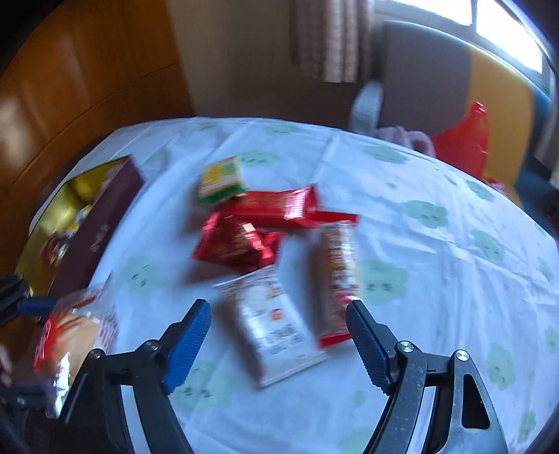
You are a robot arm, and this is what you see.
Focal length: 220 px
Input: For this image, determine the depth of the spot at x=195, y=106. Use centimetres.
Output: The spot at x=195, y=106 sits about 148.6 centimetres away.
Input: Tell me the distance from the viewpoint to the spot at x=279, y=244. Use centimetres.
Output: About 20.0 centimetres from the camera.
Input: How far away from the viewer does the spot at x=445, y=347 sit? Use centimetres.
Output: Close to 12.5 centimetres.
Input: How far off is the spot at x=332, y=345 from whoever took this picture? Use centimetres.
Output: It's 14.5 centimetres away.
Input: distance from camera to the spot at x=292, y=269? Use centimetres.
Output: 18.7 centimetres from the camera.
